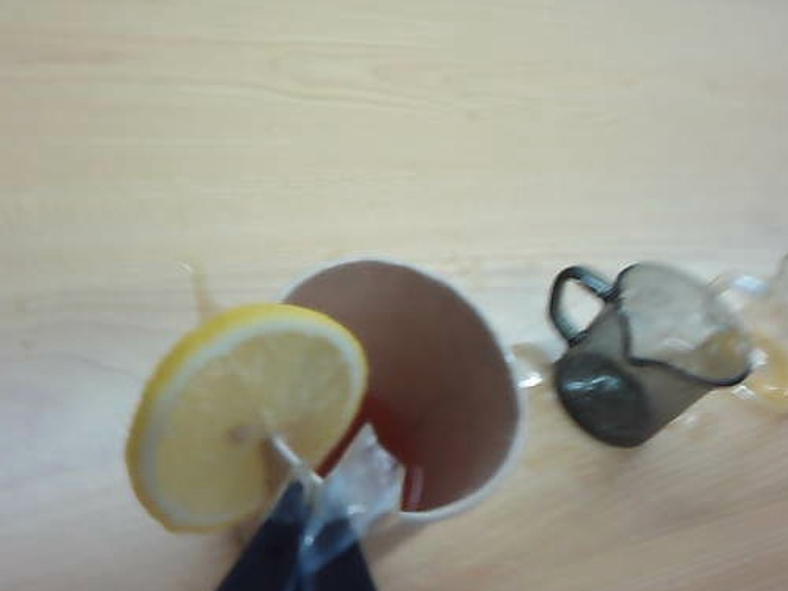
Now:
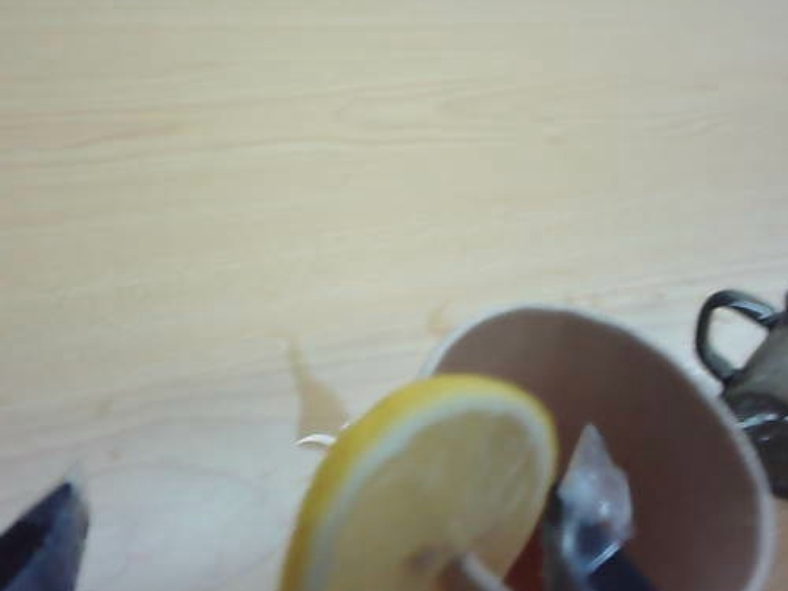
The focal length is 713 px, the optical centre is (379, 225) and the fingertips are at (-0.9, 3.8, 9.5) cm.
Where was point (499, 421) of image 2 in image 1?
[314, 341]
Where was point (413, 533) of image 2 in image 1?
[233, 414]
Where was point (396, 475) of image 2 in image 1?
[221, 370]
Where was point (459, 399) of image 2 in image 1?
[281, 320]
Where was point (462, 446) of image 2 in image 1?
[280, 356]
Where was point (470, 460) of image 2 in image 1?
[286, 367]
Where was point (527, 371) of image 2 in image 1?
[370, 312]
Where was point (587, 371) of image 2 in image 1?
[417, 316]
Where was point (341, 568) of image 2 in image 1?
[173, 431]
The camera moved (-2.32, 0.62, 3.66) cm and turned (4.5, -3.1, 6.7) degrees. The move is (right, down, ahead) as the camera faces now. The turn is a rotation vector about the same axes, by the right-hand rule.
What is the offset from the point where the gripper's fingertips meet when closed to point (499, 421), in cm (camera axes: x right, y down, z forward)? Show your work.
In image 1: (314, 341)
Lens distortion: small
With the camera's turn undone = (314, 341) rotated by (-4.5, 3.1, -6.7) degrees = (369, 403)
Parallax in x = 369 − 499 = -130 px
Pixels from centre = 369 − 379 = -10 px
Depth = (focal length × move right − pixels from centre × move ahead) ÷ parallax = (713 × (-2.32) − (-10) × 3.66) ÷ (-130) = (-1654.16 − (-36.6)) ÷ (-130) = -1617.56 ÷ (-130) = 12.4 cm
Right of the camera = (x − centre x) × depth ÷ focal length = (499 − 379) × 12.4 ÷ 713 = 2.1 cm
Down from the camera = (y − centre y) × depth ÷ focal length = (421 − 225) × 12.4 ÷ 713 = 3.4 cm
From the fingertips = (right, down, depth) − fingertips = (2.1, 3.4, 12.4) − (-0.9, 3.8, 9.5) = (3.0, -0.4, 2.9) cm
Between the fingers? no
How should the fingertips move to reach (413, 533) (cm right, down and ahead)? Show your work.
In image 1: (233, 414)
Lens distortion: small
With the camera's turn undone = (233, 414) rotated by (-4.5, 3.1, -6.7) degrees = (296, 487)
Parallax in x = 296 − 413 = -117 px
Pixels from centre = 296 − 379 = -83 px
Depth = (focal length × move right − pixels from centre × move ahead) ÷ parallax = (713 × (-2.32) − (-83) × 3.66) ÷ (-117) = (-1654.16 − (-303.78)) ÷ (-117) = -1350.38 ÷ (-117) = 11.5 cm
Right of the camera = (x − centre x) × depth ÷ focal length = (413 − 379) × 11.5 ÷ 713 = 0.5 cm
Down from the camera = (y − centre y) × depth ÷ focal length = (533 − 225) × 11.5 ÷ 713 = 5.0 cm
From the fingertips = (right, down, depth) − fingertips = (0.5, 5.0, 11.5) − (-0.9, 3.8, 9.5) = (1.4, 1.2, 2.0) cm
Between the fingers? no
